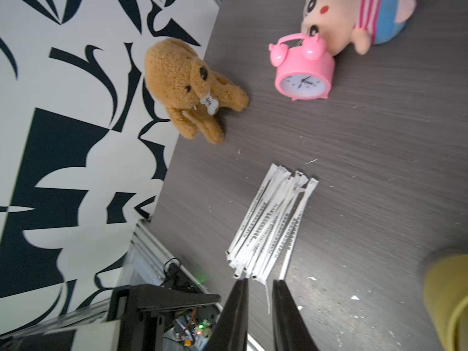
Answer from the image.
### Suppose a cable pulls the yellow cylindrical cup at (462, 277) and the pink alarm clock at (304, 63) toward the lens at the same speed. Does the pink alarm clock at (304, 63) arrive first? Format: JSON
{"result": "no"}

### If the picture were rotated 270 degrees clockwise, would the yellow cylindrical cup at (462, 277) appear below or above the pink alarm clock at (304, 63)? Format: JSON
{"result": "above"}

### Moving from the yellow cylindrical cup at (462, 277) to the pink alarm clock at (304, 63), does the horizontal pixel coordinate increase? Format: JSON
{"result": "no"}

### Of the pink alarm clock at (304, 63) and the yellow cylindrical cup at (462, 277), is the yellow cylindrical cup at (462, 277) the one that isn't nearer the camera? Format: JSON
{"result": "no"}

